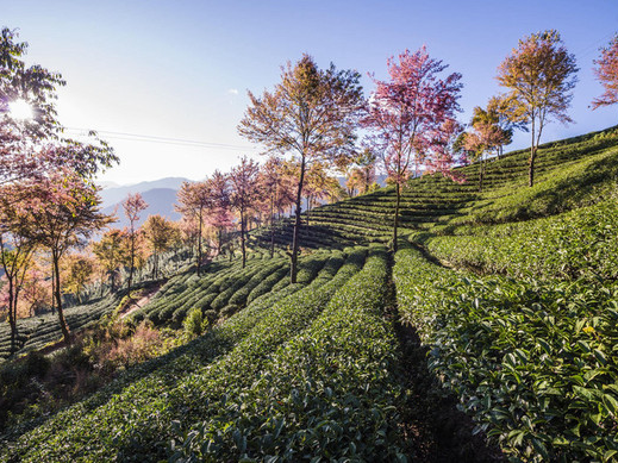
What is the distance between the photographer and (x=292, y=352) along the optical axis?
4.69 m

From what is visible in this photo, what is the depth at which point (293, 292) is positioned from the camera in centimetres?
1443

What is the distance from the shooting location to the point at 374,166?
1854cm

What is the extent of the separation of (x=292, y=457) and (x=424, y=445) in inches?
124

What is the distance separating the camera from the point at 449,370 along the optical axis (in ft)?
11.7

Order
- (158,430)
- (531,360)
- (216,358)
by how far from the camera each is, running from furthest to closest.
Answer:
1. (216,358)
2. (158,430)
3. (531,360)

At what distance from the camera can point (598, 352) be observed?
2297 millimetres

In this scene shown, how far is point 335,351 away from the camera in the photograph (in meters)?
4.71

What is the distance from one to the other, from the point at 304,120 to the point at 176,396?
15533 mm

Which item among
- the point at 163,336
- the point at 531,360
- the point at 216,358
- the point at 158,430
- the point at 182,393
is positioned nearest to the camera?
the point at 531,360

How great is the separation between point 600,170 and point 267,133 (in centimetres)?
1974

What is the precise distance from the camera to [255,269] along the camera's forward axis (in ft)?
82.0

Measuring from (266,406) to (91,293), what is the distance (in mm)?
98764

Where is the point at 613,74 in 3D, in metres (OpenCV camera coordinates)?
(39.58, -20.43, 31.49)

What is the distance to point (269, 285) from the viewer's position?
768 inches

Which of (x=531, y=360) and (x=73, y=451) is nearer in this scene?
(x=531, y=360)

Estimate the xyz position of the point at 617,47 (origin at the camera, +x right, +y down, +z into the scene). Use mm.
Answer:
(39072, -23398, 30710)

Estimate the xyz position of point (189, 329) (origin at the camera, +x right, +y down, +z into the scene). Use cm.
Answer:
(-661, 542, 1390)

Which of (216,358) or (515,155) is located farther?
(515,155)

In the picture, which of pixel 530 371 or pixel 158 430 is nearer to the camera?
pixel 530 371

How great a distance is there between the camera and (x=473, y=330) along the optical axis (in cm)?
389

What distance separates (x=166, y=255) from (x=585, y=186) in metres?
87.9

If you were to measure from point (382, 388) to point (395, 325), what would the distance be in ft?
17.9
